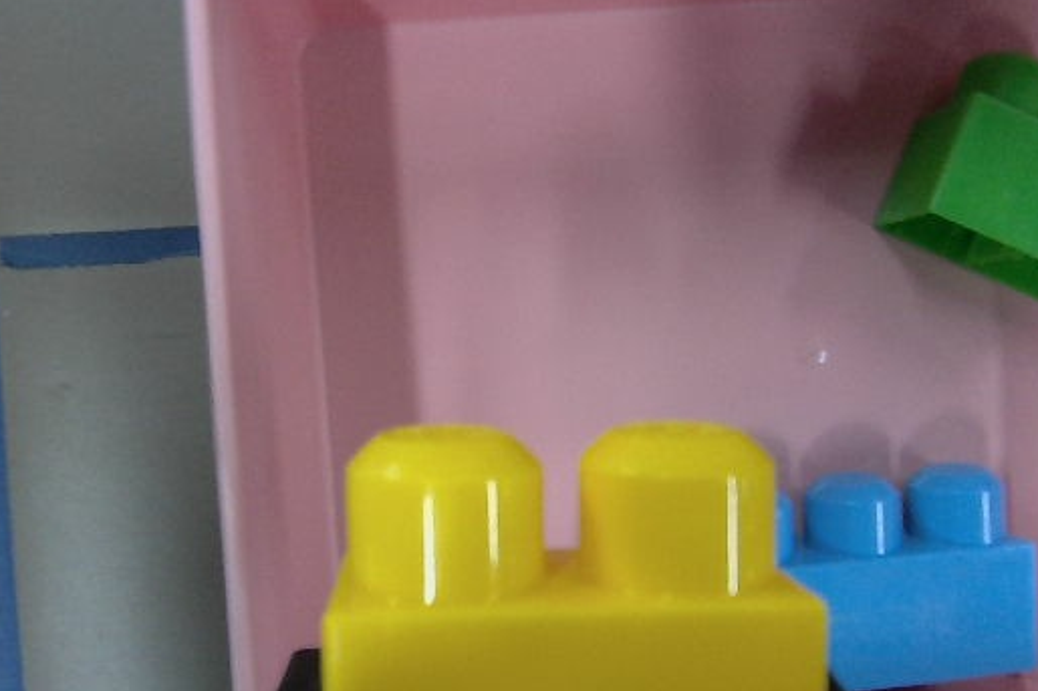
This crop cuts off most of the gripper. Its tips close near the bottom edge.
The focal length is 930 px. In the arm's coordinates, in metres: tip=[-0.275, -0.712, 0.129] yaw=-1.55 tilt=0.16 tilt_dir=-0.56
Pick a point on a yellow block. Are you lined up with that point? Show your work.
Yellow block: pixel (575, 663)
Where the gripper would land: (561, 677)
Offset right in the image: about -0.003 m
Offset up in the image: about 0.013 m
Image right, in the arm's axes = (cos(yaw), sin(yaw)) = (cos(-1.55), sin(-1.55)) = (0.021, -1.000)
Image up, in the arm's axes = (-sin(yaw), cos(yaw)) = (1.000, 0.021)
Move = offset right * image right + offset up * image up = -0.003 * (0.021, -1.000) + 0.013 * (1.000, 0.021) = (0.013, 0.003) m
Target = tip + move = (-0.275, -0.712) + (0.013, 0.003) = (-0.262, -0.709) m
Length of the move = sqrt(0.013^2 + 0.003^2) = 0.013 m
Lined up (within 0.02 m)? 0.013 < 0.02, so yes
